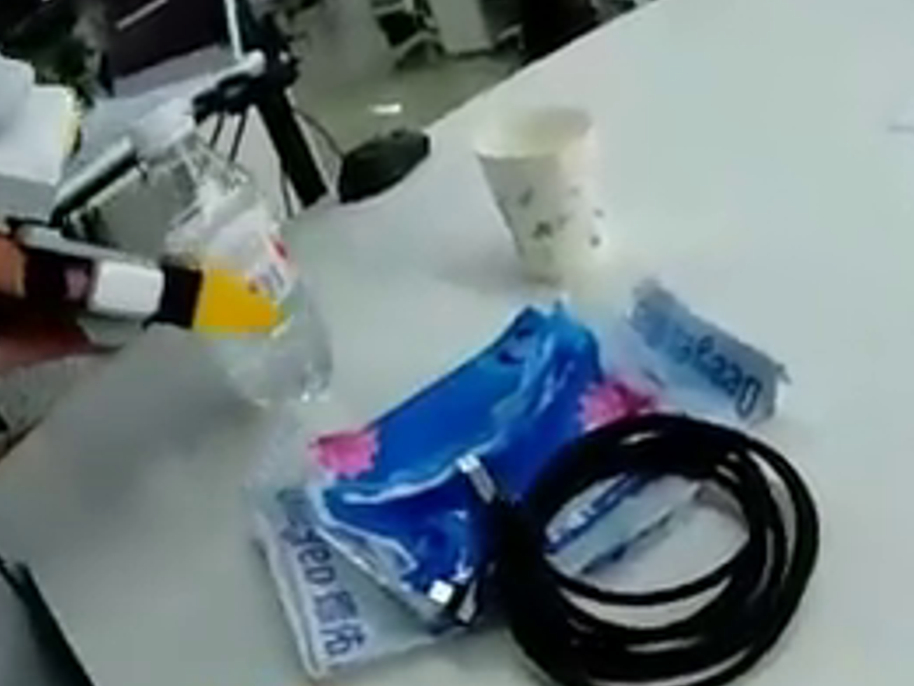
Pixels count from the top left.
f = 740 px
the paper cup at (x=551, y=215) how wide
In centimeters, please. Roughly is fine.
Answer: roughly 5 centimeters
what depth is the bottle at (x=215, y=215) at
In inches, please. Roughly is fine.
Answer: roughly 12 inches
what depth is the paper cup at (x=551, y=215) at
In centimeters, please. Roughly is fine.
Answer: roughly 38 centimeters
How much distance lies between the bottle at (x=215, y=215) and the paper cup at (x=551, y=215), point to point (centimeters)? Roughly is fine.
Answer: roughly 17 centimeters
